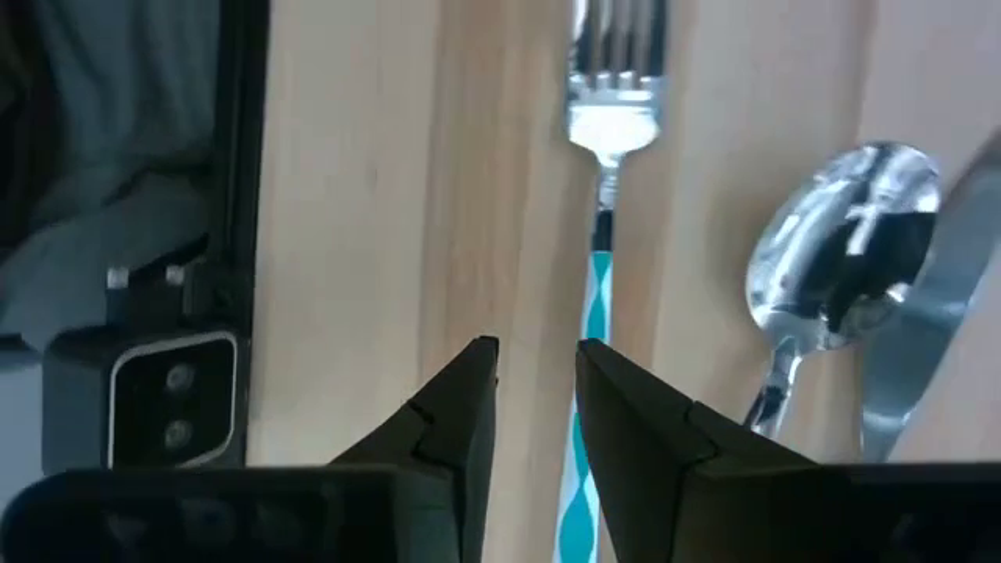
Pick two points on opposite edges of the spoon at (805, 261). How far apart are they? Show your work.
Actual size ≈ 4.1 cm
Endpoints: (768, 225), (876, 328)
Apparent size = √((876 − 768)² + (328 − 225)²) = 149 px
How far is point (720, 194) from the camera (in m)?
0.146
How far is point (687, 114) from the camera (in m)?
0.146
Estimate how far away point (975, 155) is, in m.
0.131
